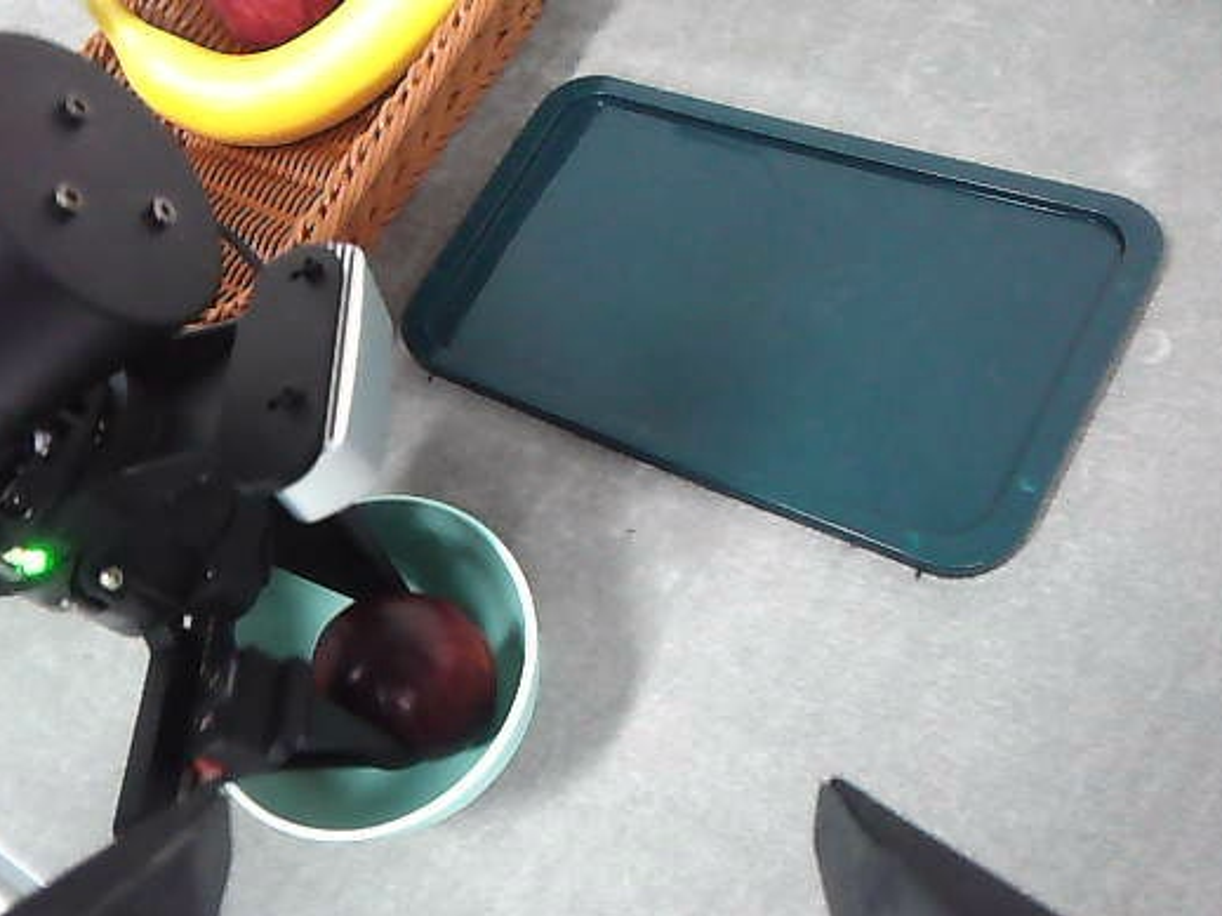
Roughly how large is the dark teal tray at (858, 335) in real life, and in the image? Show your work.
True span ≈ 26.6 cm
Edges: (494, 178), (1089, 409)
Apparent span = sqrt((1089 - 494)^2 + (409 - 178)^2) = 638 px
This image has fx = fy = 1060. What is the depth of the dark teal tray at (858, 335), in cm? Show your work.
Depth = focal length * true span / apparent span = 1060 * 26.6 / 638 = 44.2 cm
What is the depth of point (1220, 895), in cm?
30.7
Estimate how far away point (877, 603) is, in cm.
36.8
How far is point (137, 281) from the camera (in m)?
0.203
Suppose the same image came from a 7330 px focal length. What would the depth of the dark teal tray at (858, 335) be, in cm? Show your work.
Depth = focal length * true span / apparent span = 7330 * 26.6 / 638 = 305.6 cm
